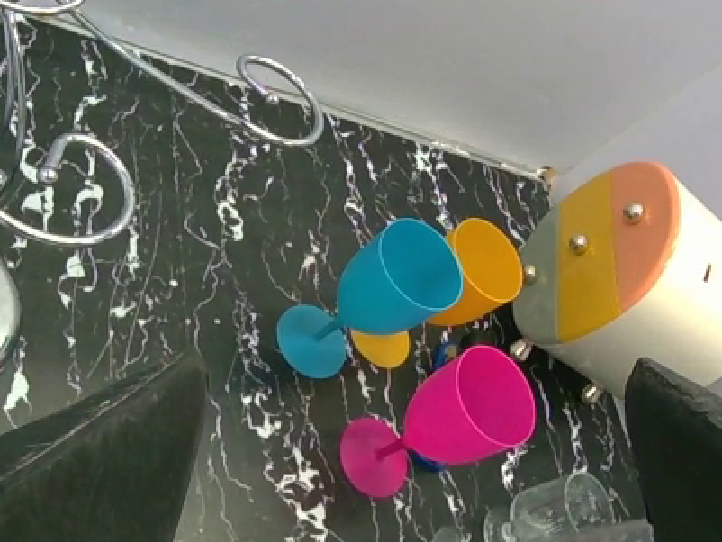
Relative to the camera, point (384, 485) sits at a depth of 637 mm.
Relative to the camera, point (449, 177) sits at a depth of 936 mm.
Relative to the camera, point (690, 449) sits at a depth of 108 mm.
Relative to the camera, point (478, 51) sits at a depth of 851 mm.
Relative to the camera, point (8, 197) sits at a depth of 570 mm.
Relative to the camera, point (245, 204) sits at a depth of 706 mm.
